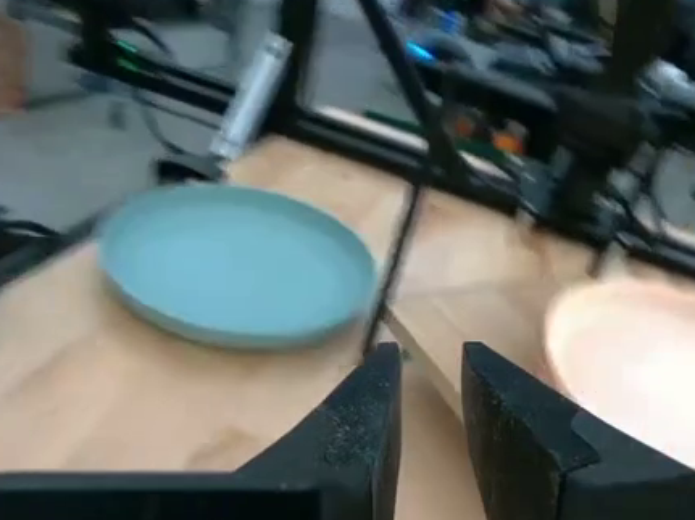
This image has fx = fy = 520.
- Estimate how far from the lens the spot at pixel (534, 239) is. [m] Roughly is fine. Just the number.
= 0.54
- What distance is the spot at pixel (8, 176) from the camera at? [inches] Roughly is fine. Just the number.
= 81
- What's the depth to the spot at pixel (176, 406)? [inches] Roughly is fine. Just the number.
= 10
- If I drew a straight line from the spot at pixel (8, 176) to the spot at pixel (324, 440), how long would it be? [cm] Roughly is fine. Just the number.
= 240
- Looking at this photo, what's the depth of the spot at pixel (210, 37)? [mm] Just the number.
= 2893
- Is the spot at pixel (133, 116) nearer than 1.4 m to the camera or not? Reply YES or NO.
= NO
